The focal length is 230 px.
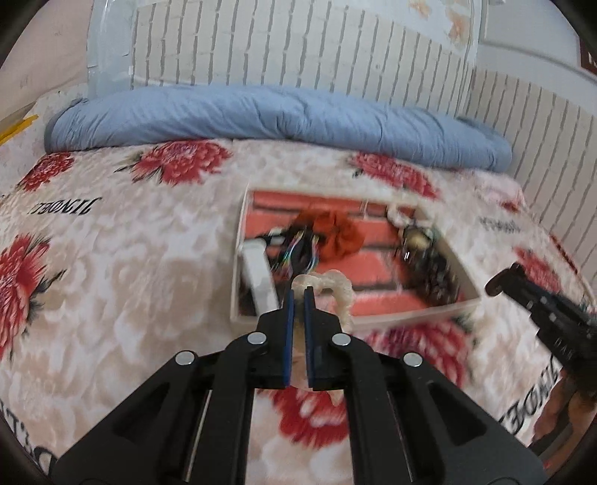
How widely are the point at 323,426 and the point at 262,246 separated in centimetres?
18.4

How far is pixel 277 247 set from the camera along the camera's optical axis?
30.2 centimetres

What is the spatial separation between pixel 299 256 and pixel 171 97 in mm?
681

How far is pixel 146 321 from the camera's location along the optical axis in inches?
7.34

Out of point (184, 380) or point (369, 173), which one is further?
point (369, 173)

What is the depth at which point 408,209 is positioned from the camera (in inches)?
16.56

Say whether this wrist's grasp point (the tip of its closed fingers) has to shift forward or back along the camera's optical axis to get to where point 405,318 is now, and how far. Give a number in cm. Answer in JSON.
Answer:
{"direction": "forward", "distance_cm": 8.5}

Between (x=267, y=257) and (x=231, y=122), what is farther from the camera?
(x=231, y=122)

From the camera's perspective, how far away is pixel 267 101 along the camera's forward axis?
0.590m

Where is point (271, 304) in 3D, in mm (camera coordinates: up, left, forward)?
(-62, 25, 210)

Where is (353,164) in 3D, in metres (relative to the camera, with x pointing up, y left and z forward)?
(0.203, -0.153, 0.603)

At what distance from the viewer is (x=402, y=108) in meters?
0.779

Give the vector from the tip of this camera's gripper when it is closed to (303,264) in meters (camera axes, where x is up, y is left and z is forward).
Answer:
(0.006, -0.006, 0.124)

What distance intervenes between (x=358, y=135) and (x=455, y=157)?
1.378ft

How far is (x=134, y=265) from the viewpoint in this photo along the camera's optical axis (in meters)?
0.233

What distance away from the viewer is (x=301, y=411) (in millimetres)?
157

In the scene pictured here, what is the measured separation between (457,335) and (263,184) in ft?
1.227

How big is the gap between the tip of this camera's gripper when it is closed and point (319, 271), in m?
0.157

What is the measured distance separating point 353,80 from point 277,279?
1.063 m

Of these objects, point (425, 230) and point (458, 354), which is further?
point (425, 230)

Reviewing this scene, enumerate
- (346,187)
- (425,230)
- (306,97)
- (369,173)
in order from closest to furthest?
(425,230)
(346,187)
(369,173)
(306,97)

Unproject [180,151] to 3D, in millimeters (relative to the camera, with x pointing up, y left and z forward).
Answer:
(221, 302, 505)

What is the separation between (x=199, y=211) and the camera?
338 mm

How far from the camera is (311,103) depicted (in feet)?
2.101

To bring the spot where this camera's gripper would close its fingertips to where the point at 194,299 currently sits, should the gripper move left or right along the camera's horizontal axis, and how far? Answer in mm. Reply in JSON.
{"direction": "left", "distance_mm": 111}

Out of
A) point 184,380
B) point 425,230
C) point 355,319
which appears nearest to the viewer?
point 184,380

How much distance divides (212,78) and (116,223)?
0.867 m
